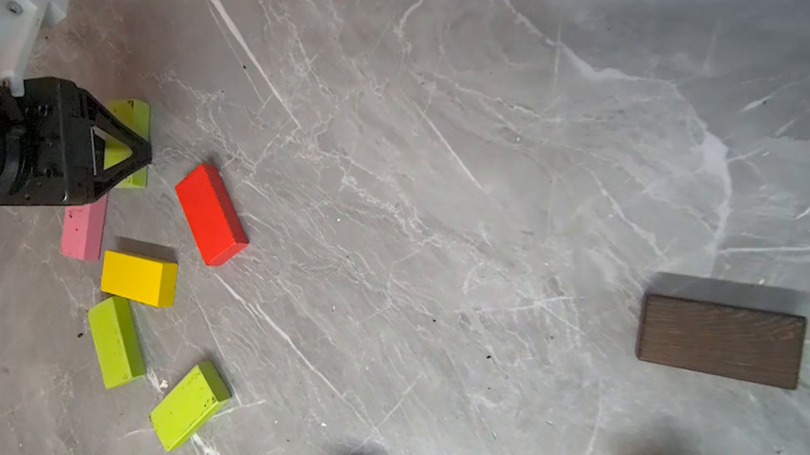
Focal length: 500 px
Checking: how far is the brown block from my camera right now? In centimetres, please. roughly 22 cm
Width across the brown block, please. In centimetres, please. roughly 3 cm
